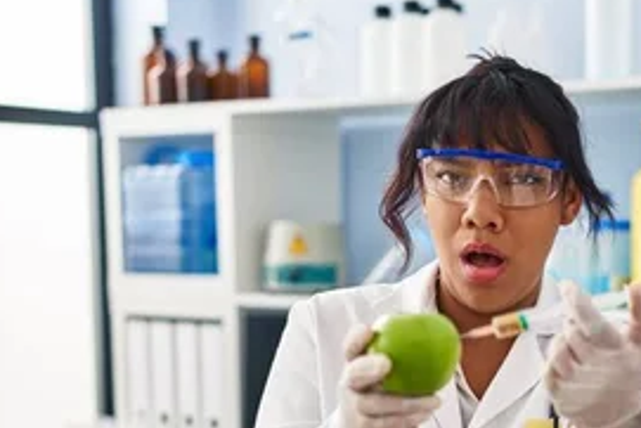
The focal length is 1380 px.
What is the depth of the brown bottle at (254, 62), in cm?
316.4
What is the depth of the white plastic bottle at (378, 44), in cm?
290.2
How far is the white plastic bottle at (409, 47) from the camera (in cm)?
284.8
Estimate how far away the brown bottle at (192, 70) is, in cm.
316.2
